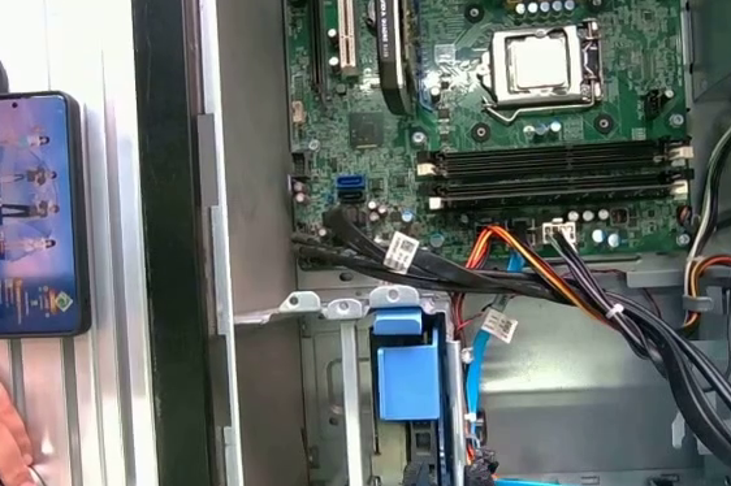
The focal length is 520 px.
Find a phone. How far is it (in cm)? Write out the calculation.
Location: (39, 215)
Endpoints: (45, 92), (45, 335)
Apparent span = 335 − 92 = 243 px
True span ≈ 16.5 cm
Distance from the camera = focal length × true span ÷ apparent span = 520 × 16.5 ÷ 243 = 35.3 cm
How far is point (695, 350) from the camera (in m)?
0.245
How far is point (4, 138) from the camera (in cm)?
34.6
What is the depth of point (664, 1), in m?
0.311
